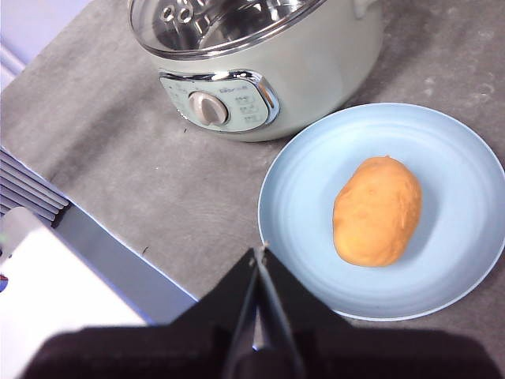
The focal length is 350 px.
depth to the plate ... 0.279 meters
grip width for the potato ... 0.061 meters
the potato distance to camera ... 0.259 meters
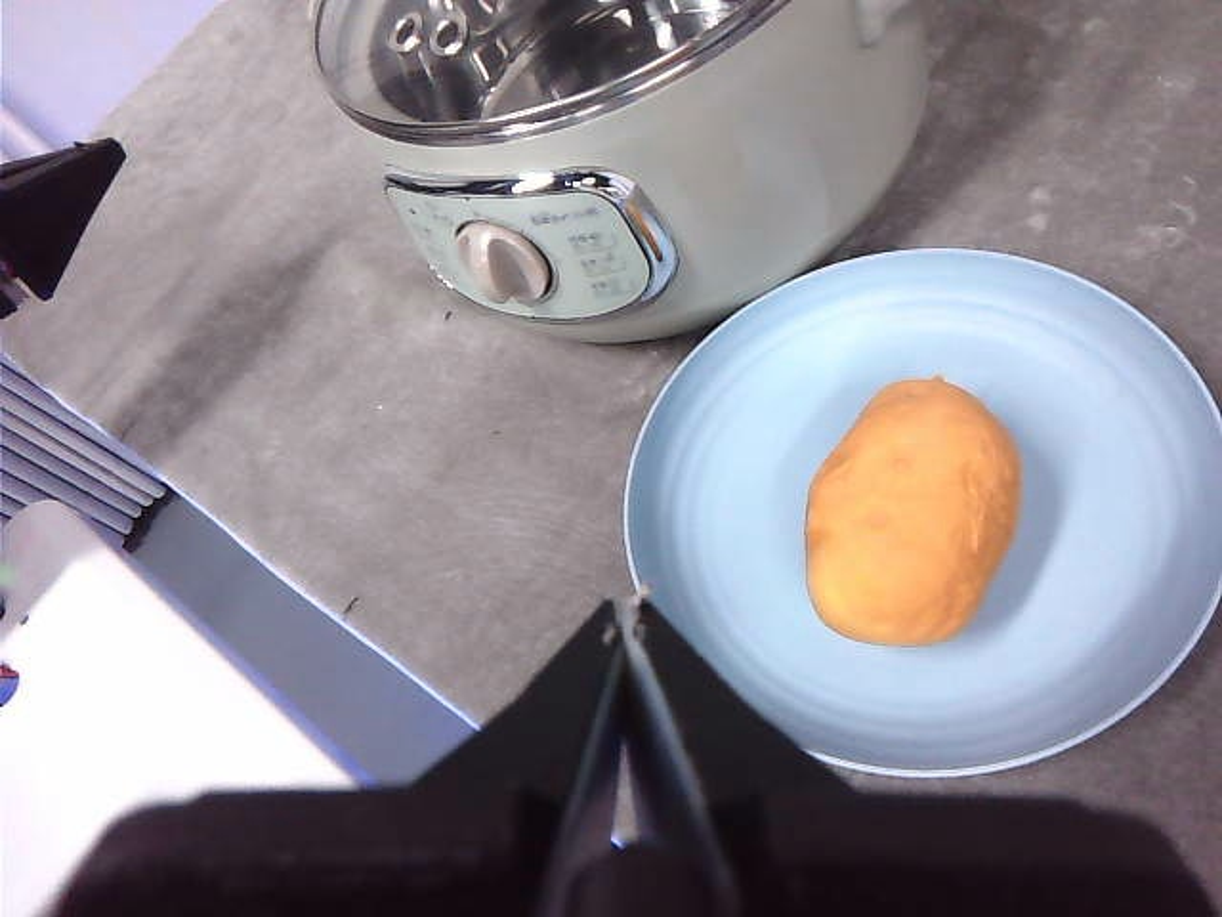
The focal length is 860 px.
depth to the plate ... 0.279 meters
the potato distance to camera ... 0.258 meters
